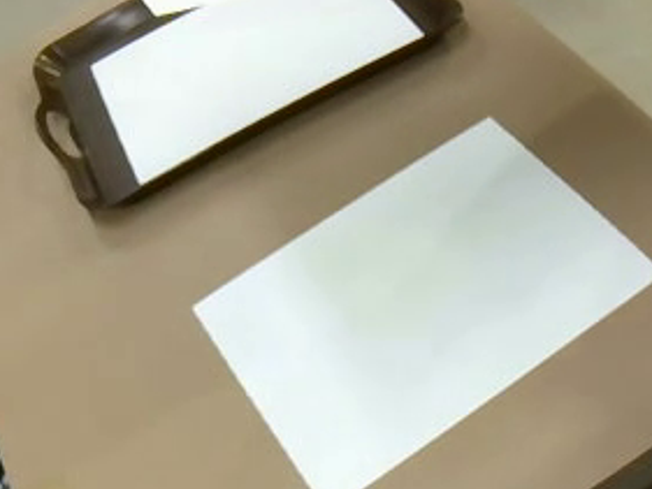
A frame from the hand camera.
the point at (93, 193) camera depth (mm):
743
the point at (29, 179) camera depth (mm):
808
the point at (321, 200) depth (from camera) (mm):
694
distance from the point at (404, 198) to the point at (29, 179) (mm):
385
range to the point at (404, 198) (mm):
676
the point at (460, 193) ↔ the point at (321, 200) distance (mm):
115
